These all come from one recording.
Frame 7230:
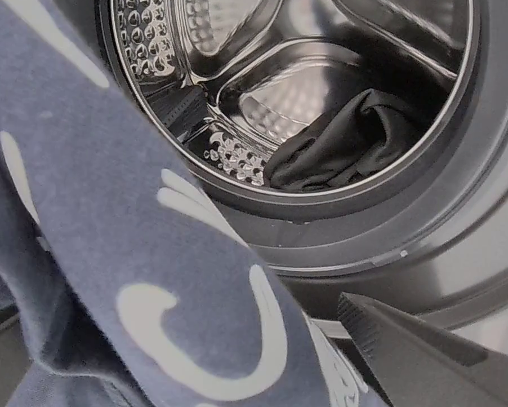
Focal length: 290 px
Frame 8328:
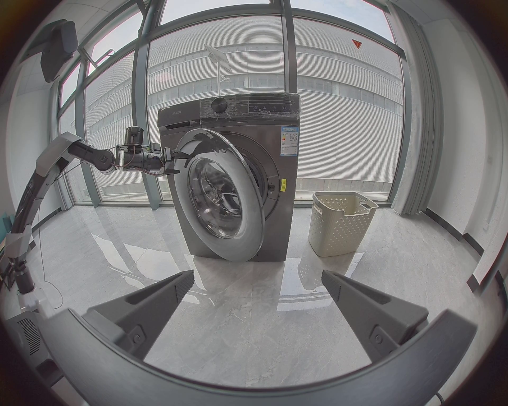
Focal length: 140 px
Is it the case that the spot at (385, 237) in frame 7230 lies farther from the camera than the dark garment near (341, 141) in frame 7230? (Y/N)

N

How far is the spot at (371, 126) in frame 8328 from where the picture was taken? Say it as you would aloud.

one hundred one centimetres

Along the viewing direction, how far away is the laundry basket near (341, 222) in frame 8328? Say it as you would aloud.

sixty-five centimetres

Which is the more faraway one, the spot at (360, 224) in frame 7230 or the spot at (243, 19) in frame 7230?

the spot at (243, 19) in frame 7230

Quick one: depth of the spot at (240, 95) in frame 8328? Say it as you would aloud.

forty-two centimetres

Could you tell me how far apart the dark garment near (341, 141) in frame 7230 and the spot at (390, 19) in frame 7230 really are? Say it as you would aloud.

twenty-two centimetres

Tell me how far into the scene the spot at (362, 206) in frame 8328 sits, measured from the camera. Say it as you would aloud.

seventy-eight centimetres

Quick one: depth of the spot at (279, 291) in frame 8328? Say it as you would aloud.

sixty centimetres

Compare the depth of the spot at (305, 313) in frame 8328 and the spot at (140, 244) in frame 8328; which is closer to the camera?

the spot at (305, 313) in frame 8328

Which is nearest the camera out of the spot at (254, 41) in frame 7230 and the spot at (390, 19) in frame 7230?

the spot at (390, 19) in frame 7230

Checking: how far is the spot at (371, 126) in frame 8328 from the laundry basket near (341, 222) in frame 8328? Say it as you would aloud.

one hundred eighteen centimetres

